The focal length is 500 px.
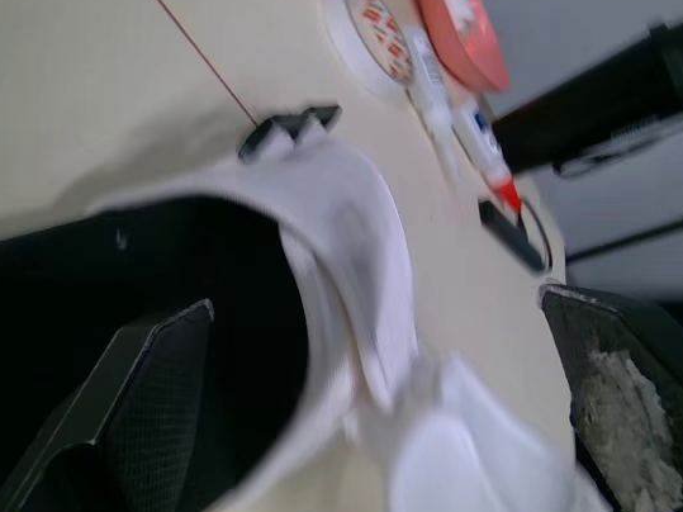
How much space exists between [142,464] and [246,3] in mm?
261

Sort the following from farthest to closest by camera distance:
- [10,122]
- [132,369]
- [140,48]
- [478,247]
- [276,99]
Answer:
[478,247]
[276,99]
[140,48]
[10,122]
[132,369]

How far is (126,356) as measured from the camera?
7.1 centimetres

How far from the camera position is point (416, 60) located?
418 millimetres

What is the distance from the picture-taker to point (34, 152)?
140mm

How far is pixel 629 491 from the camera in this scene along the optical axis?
75 millimetres

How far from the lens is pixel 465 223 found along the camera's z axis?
17.39 inches

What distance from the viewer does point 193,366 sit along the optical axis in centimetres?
9.4

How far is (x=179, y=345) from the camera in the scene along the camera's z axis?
8.5cm

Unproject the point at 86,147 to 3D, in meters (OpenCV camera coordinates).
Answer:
(-0.081, -0.034, 0.154)

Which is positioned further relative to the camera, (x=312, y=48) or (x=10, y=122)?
(x=312, y=48)

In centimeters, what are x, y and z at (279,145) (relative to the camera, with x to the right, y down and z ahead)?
(-2.3, -4.0, 18.0)

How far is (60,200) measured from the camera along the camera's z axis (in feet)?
0.459

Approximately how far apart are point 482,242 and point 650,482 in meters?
0.403

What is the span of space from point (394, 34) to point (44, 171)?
1.056 feet

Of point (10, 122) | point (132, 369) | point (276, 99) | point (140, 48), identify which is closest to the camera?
point (132, 369)

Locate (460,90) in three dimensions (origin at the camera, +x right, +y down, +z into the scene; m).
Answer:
(0.127, -0.177, 0.541)

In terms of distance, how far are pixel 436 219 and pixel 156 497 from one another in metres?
0.337

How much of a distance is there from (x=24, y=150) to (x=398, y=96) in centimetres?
30.1

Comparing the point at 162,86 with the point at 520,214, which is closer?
the point at 162,86

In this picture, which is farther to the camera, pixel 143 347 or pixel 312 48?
pixel 312 48

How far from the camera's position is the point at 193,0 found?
23.0cm

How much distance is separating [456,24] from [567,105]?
146 millimetres
